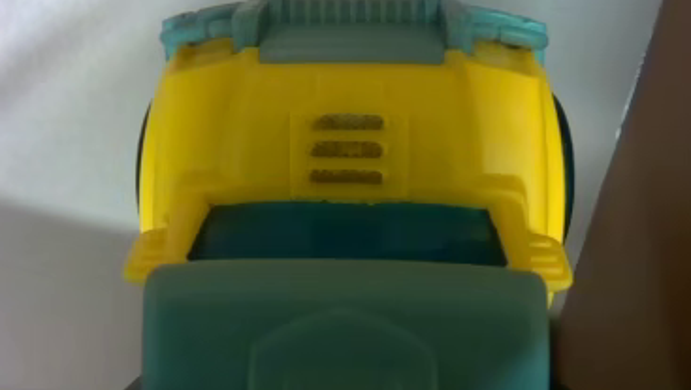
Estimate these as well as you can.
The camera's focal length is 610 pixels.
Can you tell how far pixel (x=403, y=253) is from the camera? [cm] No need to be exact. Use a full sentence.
The distance between the lens and pixel (x=403, y=253) is 7 cm.
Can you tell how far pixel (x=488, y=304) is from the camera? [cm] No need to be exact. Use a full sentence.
The distance between the lens and pixel (x=488, y=304) is 6 cm.
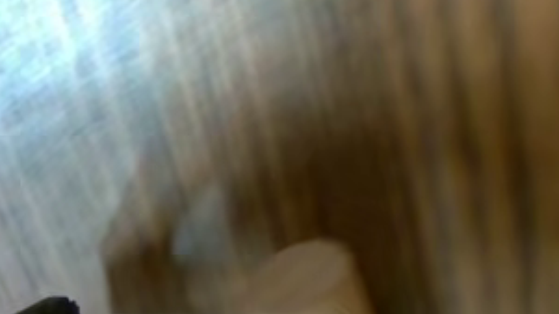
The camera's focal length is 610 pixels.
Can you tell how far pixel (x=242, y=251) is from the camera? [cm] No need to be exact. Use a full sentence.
The distance between the lens and pixel (x=242, y=251) is 10 cm.
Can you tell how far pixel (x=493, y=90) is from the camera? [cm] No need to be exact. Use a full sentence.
The distance between the lens and pixel (x=493, y=90) is 8 cm.
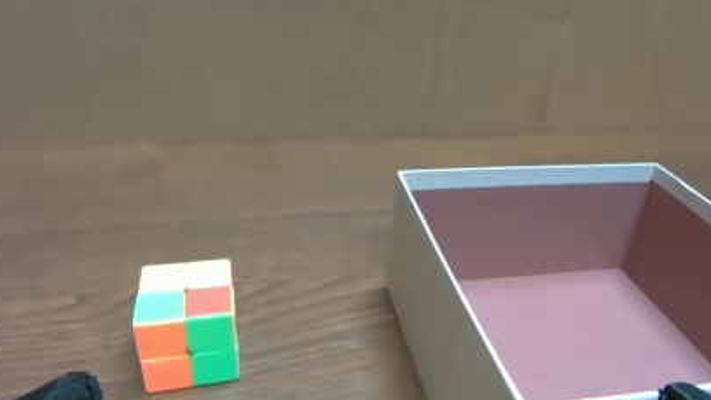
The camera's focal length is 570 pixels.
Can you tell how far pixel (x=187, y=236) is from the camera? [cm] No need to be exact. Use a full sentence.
The distance between the lens and pixel (x=187, y=236) is 45 cm.
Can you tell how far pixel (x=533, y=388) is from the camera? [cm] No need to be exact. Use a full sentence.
The distance between the lens and pixel (x=533, y=388) is 32 cm.
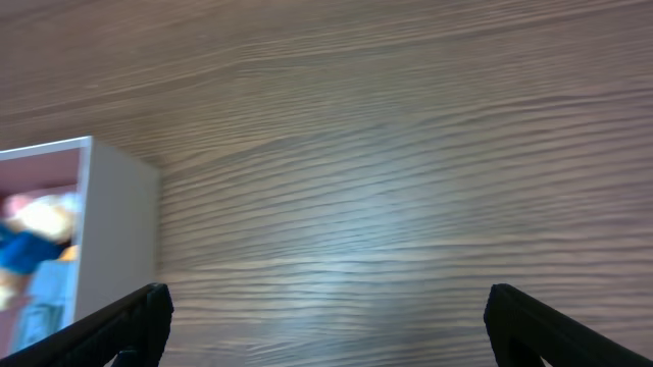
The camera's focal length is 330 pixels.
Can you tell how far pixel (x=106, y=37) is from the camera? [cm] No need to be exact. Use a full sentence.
The distance between the lens and pixel (x=106, y=37) is 42 cm.
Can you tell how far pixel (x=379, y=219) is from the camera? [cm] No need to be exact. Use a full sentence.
The distance between the lens and pixel (x=379, y=219) is 30 cm.
